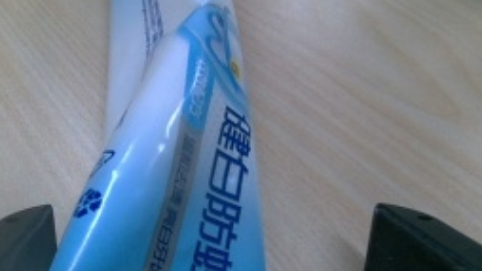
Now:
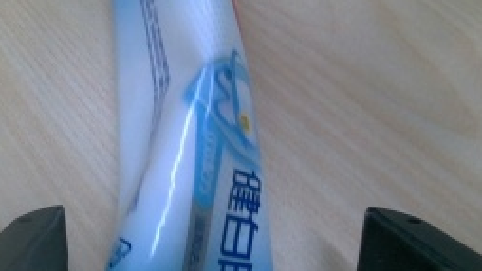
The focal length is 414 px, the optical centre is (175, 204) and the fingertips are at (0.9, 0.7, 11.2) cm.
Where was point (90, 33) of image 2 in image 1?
[86, 20]
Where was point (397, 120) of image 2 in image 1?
[383, 104]
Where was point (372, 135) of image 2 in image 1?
[360, 116]
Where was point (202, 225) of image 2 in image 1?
[190, 146]
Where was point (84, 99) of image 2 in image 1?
[76, 73]
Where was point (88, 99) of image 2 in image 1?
[80, 74]
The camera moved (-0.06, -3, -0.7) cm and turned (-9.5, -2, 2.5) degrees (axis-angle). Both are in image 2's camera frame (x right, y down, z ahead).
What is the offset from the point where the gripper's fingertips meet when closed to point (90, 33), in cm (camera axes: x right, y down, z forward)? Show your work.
In image 1: (86, 20)
Lens distortion: small
Corrected for the turn = (86, 20) rotated by (9.5, 2, -2.5) degrees = (83, -63)
Disparity in y = -63 - 33 = -96 px
Pixels from centre = -63 - 204 = -267 px
Depth = (focal length · move down - pixels from centre · move ahead) / disparity = (414 · (-3) - (-267) · (-0.7)) / (-96) = (-1242 - 186.9) / (-96) = -1428.9 / (-96) = 14.9 cm
Right of the camera = (x - centre x) · depth / focal length = (90 - 175) · 14.9 / 414 = -3.1 cm
Down from the camera = (y - centre y) · depth / focal length = (33 - 204) · 14.9 / 414 = -6.2 cm
From the fingertips = (right, down, depth) - fingertips = (-3.1, -6.2, 14.9) - (0.9, 0.7, 11.2) = (-4.0, -6.9, 3.7) cm
Between the fingers? no
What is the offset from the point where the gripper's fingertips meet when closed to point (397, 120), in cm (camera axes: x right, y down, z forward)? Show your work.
In image 1: (383, 104)
Lens distortion: small
Corrected for the turn = (383, 104) rotated by (9.5, 2, -2.5) degrees = (408, 15)
Disparity in y = 15 - 120 = -105 px
Pixels from centre = 15 - 204 = -189 px
Depth = (focal length · move down - pixels from centre · move ahead) / disparity = (414 · (-3) - (-189) · (-0.7)) / (-105) = (-1242 - 132.3) / (-105) = -1374.3 / (-105) = 13.1 cm
Right of the camera = (x - centre x) · depth / focal length = (397 - 175) · 13.1 / 414 = 7.0 cm
Down from the camera = (y - centre y) · depth / focal length = (120 - 204) · 13.1 / 414 = -2.7 cm
From the fingertips = (right, down, depth) - fingertips = (7.0, -2.7, 13.1) - (0.9, 0.7, 11.2) = (6.1, -3.4, 1.9) cm
Between the fingers? no
